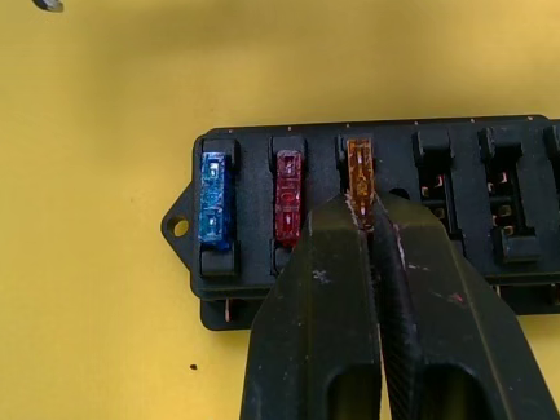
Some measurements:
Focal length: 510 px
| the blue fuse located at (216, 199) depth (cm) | 10.8 |
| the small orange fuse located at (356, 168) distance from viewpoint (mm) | 109 |
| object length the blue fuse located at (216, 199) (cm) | 2.1 |
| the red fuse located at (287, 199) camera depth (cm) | 11.0 |
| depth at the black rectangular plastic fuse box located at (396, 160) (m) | 0.117 |
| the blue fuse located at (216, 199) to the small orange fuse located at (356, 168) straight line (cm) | 3.0 |
